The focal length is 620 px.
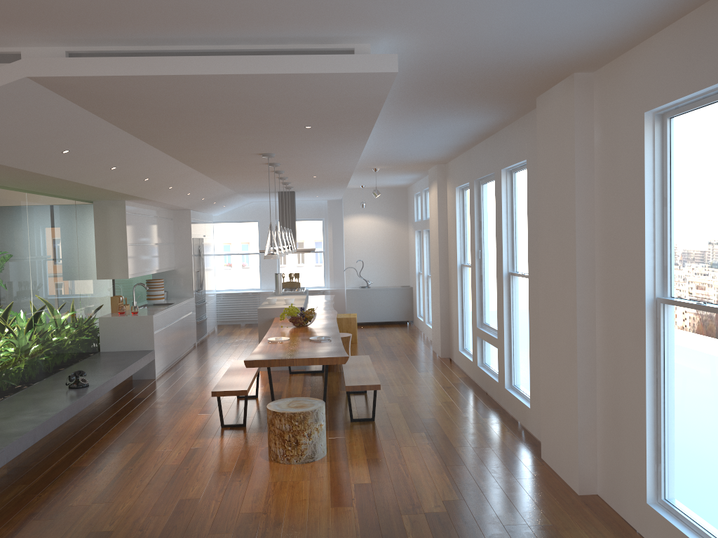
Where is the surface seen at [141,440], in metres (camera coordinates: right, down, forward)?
(-1.89, 1.50, 5.40)

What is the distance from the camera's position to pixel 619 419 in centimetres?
371

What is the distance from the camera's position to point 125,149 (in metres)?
4.99

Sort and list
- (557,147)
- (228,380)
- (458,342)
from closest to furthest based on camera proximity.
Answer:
1. (557,147)
2. (228,380)
3. (458,342)

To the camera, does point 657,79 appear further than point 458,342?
No

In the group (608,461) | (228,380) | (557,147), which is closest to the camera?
(608,461)

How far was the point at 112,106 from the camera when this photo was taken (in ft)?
12.1

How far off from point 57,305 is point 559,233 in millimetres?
5227

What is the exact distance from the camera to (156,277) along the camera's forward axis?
10293 mm

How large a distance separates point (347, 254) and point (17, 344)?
24.4 ft

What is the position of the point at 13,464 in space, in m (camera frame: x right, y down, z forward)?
(-2.69, 1.53, 4.85)

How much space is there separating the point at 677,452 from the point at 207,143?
400 cm

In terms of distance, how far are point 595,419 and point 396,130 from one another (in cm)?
313

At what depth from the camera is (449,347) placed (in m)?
8.75

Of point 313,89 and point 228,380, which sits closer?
point 313,89

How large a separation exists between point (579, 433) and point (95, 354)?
5.95 metres

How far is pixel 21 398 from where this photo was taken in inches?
217

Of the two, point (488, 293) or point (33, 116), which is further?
point (488, 293)

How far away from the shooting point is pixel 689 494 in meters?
3.14

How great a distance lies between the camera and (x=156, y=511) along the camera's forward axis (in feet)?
13.0

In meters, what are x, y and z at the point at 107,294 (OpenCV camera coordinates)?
(-3.31, 0.34, 8.19)

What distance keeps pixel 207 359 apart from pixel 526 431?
5215mm

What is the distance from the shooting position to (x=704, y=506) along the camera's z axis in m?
3.02
